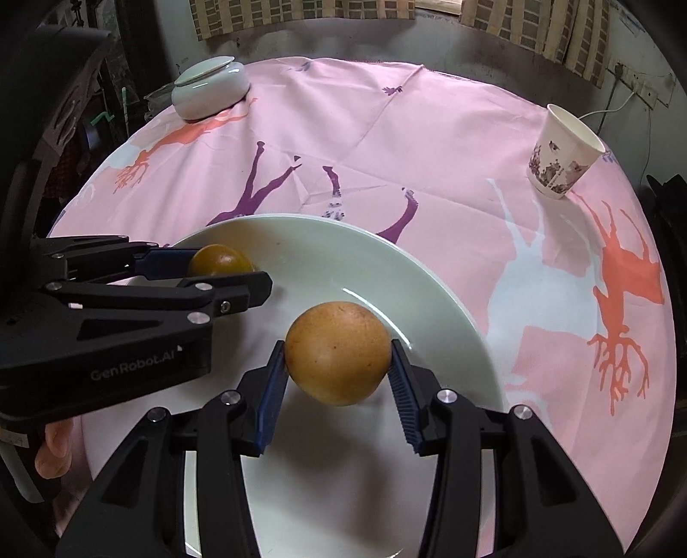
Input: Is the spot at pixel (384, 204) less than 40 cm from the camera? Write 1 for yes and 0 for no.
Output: 1
